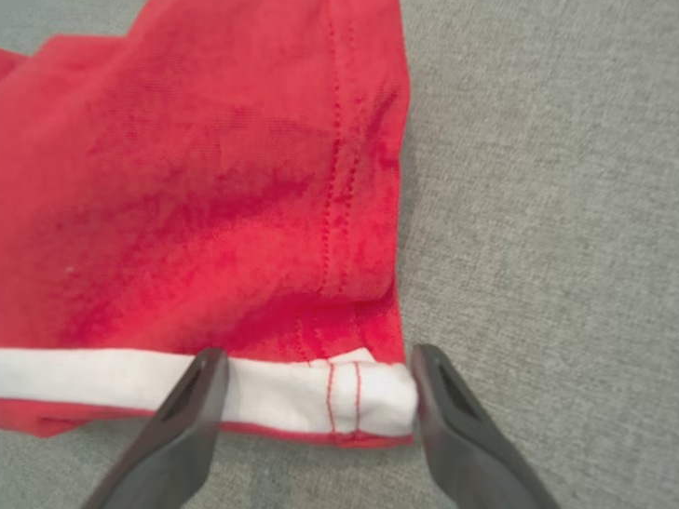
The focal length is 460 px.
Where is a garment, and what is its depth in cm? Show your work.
Position in the image: (153, 194)
Endpoints: (123, 35), (123, 415)
Apparent size = 415 - 35 = 380 px
Physical size ~ 8.6 cm
Distance = focal length * physical size / apparent size = 460 * 8.6 / 380 = 10.4 cm
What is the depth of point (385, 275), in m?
0.115
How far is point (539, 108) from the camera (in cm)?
13.6
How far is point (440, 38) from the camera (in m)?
0.158
